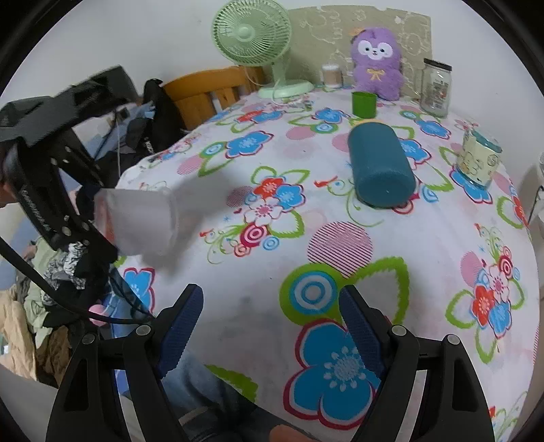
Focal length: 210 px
Not the pixel distance, the real one: how far is the surface at (x=356, y=251) from the surface at (x=259, y=221) (millimeters)? A rough figure will do. Digits only.
102
Of the surface at (x=259, y=221) and the surface at (x=124, y=169), which one is farther from the camera?
surface at (x=124, y=169)
How far is the surface at (x=125, y=277) from the surface at (x=124, y=169) (millimeters)? A rough figure will do. Digits only.
884
Which one is deeper in the image, the surface at (x=356, y=251) or the surface at (x=179, y=91)?
surface at (x=179, y=91)
What distance is there between the surface at (x=98, y=233) and the surface at (x=209, y=248) (millimeters)? A rough figure will do. Digits only.
115
Tell me the distance from the camera to the surface at (x=125, y=277). Answer in millimeters. A rough figure will do. Digits only.
209
I'd like to know which is nearer the camera: the surface at (x=98, y=233) or the surface at (x=209, y=248).
surface at (x=98, y=233)
